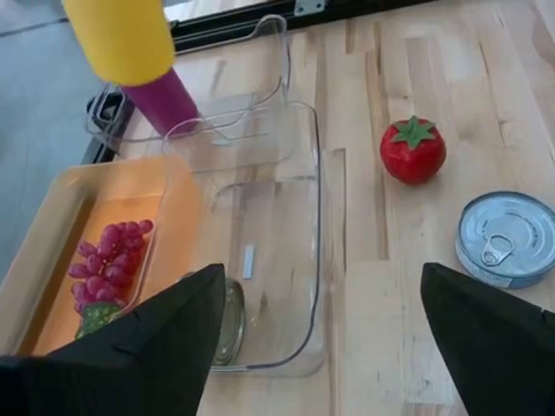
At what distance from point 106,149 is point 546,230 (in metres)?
0.575

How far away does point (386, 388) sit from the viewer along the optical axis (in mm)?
311

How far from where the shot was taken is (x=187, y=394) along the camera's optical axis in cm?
7.9

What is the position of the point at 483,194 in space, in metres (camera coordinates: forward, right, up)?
(0.347, 0.196, 0.013)

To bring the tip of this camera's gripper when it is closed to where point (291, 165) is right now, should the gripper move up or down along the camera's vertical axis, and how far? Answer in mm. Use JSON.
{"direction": "up", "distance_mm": 73}

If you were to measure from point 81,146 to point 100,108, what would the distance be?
1.768m

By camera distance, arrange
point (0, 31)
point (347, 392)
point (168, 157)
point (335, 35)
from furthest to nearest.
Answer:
point (0, 31) → point (335, 35) → point (168, 157) → point (347, 392)

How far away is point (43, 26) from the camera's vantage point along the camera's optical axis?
3.280 metres

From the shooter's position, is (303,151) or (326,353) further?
(303,151)

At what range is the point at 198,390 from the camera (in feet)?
0.284

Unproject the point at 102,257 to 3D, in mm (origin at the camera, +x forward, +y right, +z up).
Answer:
(425, -196, -55)

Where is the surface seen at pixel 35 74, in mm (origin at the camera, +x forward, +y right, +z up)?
(2829, -1795, 992)

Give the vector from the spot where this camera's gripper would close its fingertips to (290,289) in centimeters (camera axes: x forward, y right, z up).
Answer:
(27.6, 0.0, -6.4)

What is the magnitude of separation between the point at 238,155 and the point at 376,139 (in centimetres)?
18.2

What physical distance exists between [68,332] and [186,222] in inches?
7.22

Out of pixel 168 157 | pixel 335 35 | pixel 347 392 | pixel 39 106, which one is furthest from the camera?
pixel 39 106

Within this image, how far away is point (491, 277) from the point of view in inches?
12.27

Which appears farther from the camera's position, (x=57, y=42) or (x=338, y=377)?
(x=57, y=42)

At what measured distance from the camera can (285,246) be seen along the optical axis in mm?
414

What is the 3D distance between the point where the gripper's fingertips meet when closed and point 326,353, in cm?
26.1

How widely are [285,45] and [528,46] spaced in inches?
13.60

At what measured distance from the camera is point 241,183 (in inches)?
19.01

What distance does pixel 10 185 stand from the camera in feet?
7.101

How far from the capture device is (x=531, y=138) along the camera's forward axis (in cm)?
39.5

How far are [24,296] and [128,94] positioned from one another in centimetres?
28.0

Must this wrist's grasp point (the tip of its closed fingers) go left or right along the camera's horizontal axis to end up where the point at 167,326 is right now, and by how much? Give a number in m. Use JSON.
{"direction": "left", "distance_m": 0.034}
